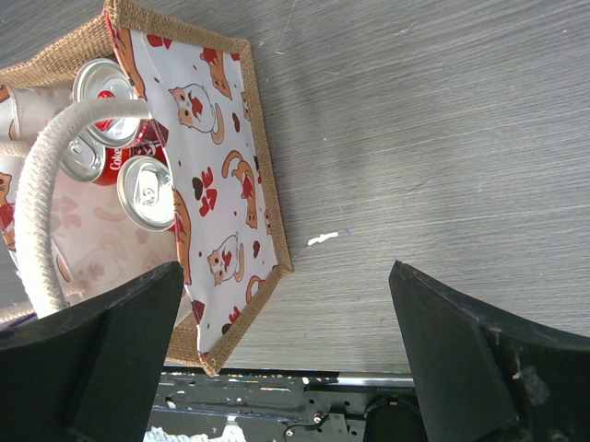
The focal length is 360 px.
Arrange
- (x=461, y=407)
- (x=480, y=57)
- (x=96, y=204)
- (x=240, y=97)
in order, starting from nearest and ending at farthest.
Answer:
(x=461, y=407)
(x=480, y=57)
(x=240, y=97)
(x=96, y=204)

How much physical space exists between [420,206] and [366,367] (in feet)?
0.59

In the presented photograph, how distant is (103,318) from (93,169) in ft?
0.67

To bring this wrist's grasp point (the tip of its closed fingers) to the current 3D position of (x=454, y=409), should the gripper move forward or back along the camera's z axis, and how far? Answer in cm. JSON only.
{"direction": "back", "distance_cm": 5.7}

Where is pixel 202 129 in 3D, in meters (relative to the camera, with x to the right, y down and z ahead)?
(-0.056, -0.062, 0.233)

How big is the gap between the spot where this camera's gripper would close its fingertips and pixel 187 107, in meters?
0.13

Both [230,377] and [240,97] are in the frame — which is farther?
[230,377]

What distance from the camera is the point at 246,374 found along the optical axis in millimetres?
436

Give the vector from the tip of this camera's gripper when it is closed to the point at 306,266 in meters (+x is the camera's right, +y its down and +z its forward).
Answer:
(0.019, 0.023, 0.211)

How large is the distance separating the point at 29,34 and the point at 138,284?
1.358 ft

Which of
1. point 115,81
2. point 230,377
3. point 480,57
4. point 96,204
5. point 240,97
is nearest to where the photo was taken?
point 115,81

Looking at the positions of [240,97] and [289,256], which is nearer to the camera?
[240,97]

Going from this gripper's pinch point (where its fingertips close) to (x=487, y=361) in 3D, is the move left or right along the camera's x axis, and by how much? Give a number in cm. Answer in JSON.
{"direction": "right", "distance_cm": 4.5}

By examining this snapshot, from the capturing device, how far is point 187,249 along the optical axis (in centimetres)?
21.5

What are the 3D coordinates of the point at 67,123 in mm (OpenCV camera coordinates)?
(-84, -38, 135)

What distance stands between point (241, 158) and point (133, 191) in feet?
0.28

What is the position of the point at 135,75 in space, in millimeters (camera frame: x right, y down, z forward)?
(-81, -78, 189)

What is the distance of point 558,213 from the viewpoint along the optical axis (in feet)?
0.90

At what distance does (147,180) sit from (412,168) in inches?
8.10

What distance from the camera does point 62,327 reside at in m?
0.08

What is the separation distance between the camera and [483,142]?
276 mm

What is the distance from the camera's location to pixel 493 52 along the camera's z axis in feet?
0.84

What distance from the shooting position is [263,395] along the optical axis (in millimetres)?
435

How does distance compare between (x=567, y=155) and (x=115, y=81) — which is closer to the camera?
(x=115, y=81)

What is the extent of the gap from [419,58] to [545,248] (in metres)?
0.18

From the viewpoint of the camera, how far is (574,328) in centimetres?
29.6

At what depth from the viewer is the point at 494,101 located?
10.43 inches
